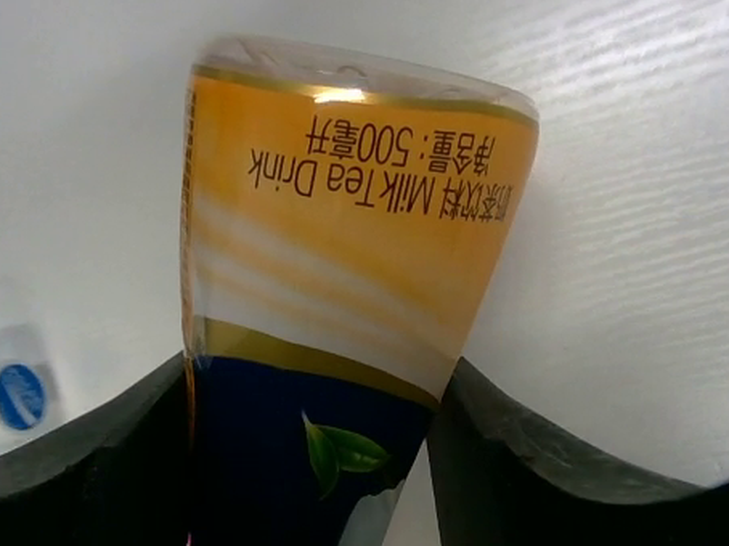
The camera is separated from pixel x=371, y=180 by 9.6 cm.
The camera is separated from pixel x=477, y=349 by 19.2 cm.
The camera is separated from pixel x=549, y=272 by 18.4 cm.
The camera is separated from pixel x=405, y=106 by 9.3 cm.
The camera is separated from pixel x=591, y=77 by 17.7 cm.
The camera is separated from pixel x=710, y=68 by 16.9 cm.
